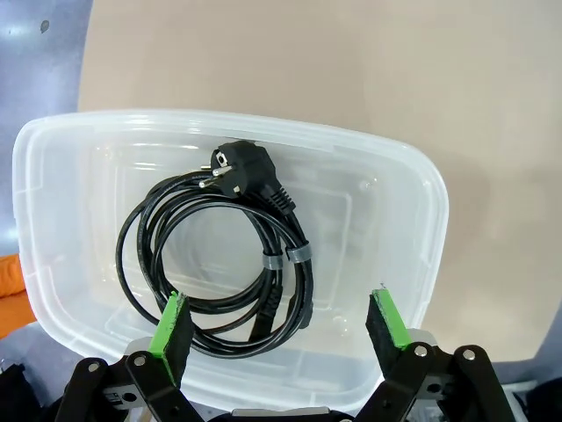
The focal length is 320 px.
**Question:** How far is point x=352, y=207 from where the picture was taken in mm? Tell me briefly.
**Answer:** I'd estimate 280 millimeters.

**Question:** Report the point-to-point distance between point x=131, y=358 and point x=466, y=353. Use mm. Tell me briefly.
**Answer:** That's roughly 116 millimeters.

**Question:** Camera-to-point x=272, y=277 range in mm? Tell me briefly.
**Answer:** I'd say 270 millimeters.

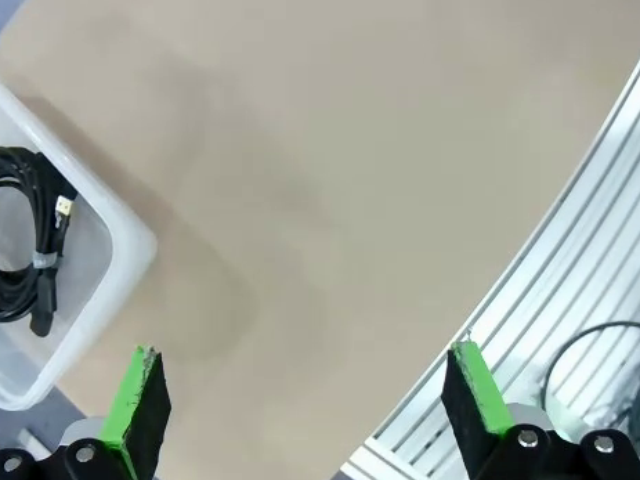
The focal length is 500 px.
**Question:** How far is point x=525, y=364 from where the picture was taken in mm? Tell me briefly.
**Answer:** I'd estimate 578 millimeters.

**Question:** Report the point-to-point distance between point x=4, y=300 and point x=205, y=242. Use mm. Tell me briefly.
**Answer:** That's roughly 204 millimeters.

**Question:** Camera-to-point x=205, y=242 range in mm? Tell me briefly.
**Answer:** I'd say 454 millimeters.

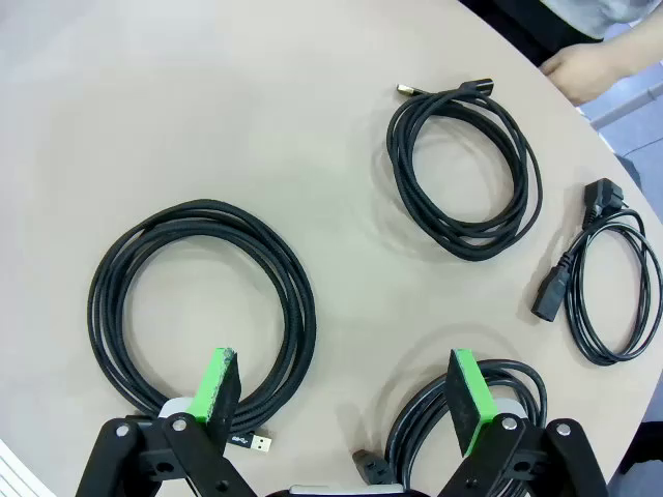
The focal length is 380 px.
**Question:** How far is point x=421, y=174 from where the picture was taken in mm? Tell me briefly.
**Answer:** I'd estimate 274 millimeters.

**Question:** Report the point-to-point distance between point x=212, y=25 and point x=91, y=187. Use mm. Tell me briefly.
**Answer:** That's roughly 166 millimeters.

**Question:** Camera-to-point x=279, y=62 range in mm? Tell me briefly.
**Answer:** I'd say 265 millimeters.

